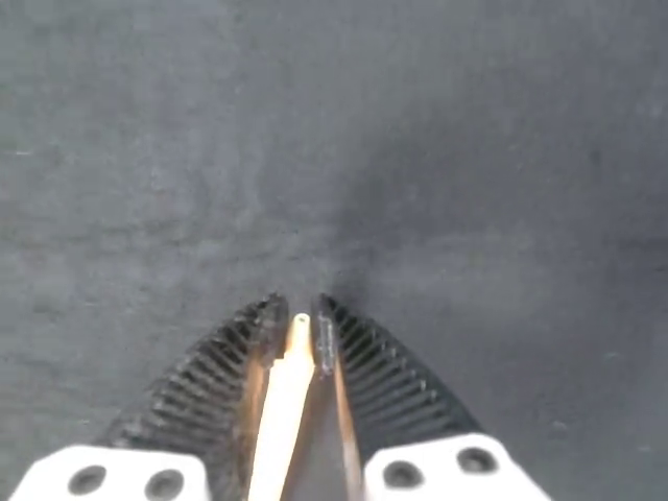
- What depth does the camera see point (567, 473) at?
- The camera is 17.4 centimeters from point (567, 473).
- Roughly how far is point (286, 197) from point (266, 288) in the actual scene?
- About 3.0 centimeters, straight-line.
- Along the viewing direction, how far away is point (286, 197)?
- Around 13.3 centimeters.
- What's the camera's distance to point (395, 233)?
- That's 13.6 centimeters.
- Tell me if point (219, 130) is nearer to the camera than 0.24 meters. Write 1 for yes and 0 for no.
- 1
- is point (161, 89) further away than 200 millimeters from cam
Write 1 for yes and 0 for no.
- 0
